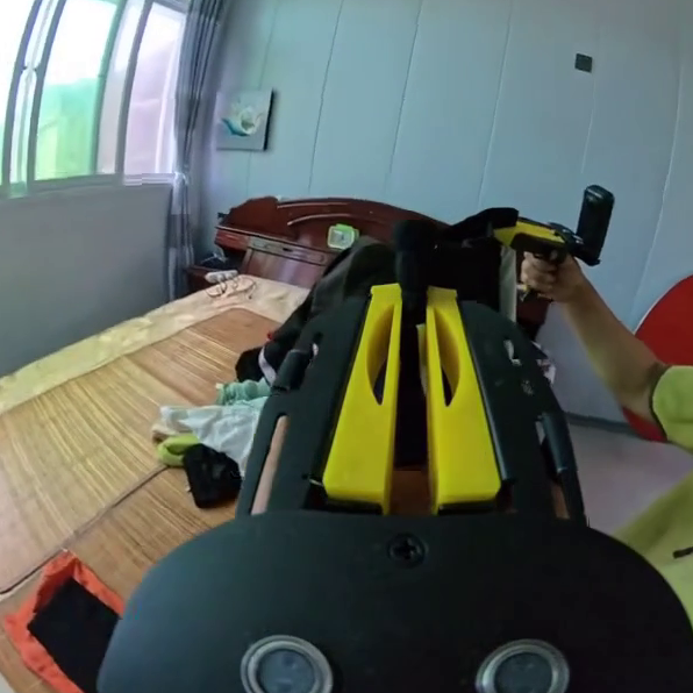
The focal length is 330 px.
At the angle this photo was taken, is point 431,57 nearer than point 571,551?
No

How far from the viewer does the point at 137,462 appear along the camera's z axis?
0.850 metres

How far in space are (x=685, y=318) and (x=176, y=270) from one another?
11.877 ft

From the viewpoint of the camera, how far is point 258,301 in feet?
6.467

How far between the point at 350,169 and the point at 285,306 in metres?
0.959

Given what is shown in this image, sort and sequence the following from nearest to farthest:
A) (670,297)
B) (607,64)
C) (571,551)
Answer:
(571,551) → (607,64) → (670,297)

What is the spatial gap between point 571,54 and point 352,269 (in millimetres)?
1735

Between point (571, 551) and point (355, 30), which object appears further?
point (355, 30)

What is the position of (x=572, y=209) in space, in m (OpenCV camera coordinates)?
(1.224, -0.723, 1.391)

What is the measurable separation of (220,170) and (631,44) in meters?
3.032

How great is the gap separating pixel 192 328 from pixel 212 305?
309mm

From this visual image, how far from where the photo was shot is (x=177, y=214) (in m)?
2.350

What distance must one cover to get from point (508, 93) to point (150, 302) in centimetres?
289.2

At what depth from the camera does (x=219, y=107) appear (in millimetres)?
2139

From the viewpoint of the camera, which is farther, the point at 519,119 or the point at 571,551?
the point at 519,119

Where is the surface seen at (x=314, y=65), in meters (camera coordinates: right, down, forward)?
(-0.303, -1.840, 1.682)

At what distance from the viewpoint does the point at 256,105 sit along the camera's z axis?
1.995 metres

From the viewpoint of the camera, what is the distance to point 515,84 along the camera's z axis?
123.1 cm

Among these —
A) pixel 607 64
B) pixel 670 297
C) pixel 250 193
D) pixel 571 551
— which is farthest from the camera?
pixel 250 193

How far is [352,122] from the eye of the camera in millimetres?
1747

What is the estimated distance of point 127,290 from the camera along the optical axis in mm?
2179

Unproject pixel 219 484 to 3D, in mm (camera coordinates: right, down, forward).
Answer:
(-343, 366, 815)

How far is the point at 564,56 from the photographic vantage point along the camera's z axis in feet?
3.376
